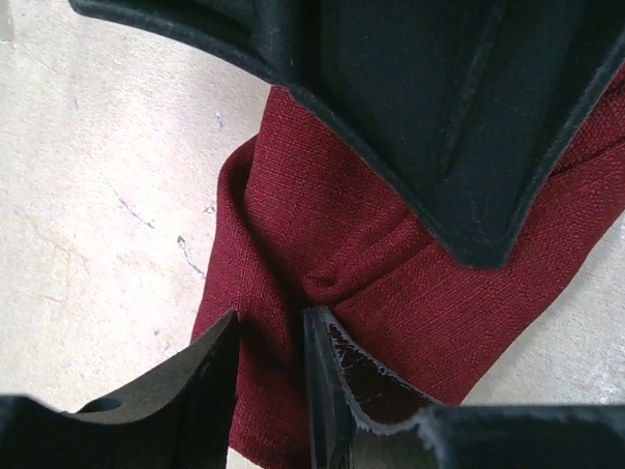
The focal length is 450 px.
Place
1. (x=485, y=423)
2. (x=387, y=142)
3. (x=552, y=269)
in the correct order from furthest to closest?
(x=552, y=269), (x=387, y=142), (x=485, y=423)

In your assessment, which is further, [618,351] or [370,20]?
[618,351]

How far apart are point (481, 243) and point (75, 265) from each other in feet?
0.600

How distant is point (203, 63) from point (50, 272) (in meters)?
0.127

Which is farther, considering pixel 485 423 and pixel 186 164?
pixel 186 164

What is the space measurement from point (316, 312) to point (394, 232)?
3.5cm

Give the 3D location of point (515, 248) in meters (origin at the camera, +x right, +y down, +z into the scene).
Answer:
(0.060, 0.004, 0.132)

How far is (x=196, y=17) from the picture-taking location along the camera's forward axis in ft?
0.268

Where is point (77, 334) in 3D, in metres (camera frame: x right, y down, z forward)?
(-0.114, 0.049, 0.211)

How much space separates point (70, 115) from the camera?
0.671 ft

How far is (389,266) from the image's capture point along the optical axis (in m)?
0.142

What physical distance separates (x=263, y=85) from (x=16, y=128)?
0.136 m

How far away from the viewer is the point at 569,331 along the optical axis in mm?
143

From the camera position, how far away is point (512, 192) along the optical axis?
4.33 inches

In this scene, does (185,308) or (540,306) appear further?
(185,308)

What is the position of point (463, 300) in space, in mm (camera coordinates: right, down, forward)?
(46, 20, 137)

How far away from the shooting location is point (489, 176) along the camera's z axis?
0.107 m

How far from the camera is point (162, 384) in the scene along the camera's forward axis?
0.271 ft

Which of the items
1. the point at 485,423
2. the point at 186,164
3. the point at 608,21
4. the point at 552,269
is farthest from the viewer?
the point at 186,164

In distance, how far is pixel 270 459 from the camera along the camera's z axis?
0.142 meters

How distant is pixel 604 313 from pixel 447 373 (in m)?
0.052

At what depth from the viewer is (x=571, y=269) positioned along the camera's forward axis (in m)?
0.132

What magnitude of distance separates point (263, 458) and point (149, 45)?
0.553 feet
